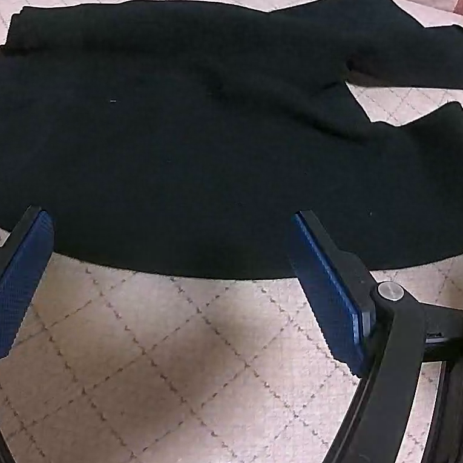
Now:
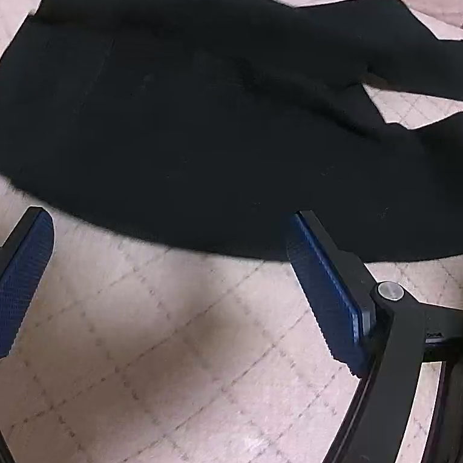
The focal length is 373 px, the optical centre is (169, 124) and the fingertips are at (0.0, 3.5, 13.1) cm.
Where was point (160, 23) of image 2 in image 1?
[126, 42]
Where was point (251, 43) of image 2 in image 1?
[220, 54]
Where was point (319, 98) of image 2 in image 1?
[296, 103]
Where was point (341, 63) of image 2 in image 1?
[321, 63]
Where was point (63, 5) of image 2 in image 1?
[30, 34]
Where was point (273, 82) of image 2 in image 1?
[245, 92]
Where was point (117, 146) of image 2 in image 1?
[84, 171]
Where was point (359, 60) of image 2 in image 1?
[340, 59]
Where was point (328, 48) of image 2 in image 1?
[303, 49]
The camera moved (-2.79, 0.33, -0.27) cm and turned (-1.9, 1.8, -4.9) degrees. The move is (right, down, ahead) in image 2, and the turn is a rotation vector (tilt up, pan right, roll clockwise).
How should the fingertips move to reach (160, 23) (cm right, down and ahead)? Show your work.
Same point in image 1: (126, 42)
Lens distortion: small
Without the rotation = (126, 42) rotated by (1.9, -1.8, 4.9) degrees = (121, 25)
Parallax in x = 121 - 160 = -39 px
Pixels from centre = 121 - 169 = -48 px
Depth = (focal length * move right - pixels from centre * move ahead) / parallax = (373 * (-2.79) - (-48) * (-0.27)) / (-39) = (-1040.67 - 12.96) / (-39) = -1053.63 / (-39) = 27.0 cm
Right of the camera ≈ -0.7 cm
Down from the camera ≈ -7.5 cm
Offset = (right, down, depth) - fingertips = (-0.7, -7.5, 27.0) - (0.0, 3.5, 13.1) = (-0.7, -11.0, 13.9) cm
Would closing now pinch that exact spot? no
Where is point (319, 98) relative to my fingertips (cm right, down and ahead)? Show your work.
Same point in image 1: (296, 103)
Lens distortion: too large to triangulate
Depth by eye ≈ 25.8 cm
Right of the camera ≈ 11.0 cm
Down from the camera ≈ -1.9 cm
Offset = (right, down, depth) - fingertips = (11.0, -1.9, 25.8) - (0.0, 3.5, 13.1) = (11.0, -5.4, 12.7) cm
Would closing now pinch that exact spot? no
